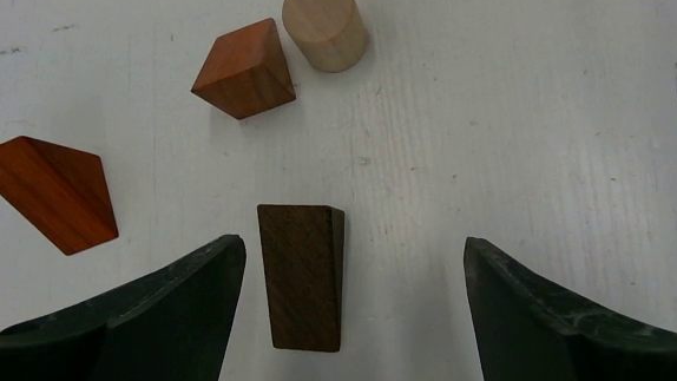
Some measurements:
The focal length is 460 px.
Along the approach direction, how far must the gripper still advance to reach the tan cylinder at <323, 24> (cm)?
8.3 centimetres
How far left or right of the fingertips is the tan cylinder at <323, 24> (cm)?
1.3 centimetres to the left
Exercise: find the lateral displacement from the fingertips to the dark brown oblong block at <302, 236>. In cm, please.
2.0 centimetres to the left
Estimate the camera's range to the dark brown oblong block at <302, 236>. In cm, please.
18.0 centimetres
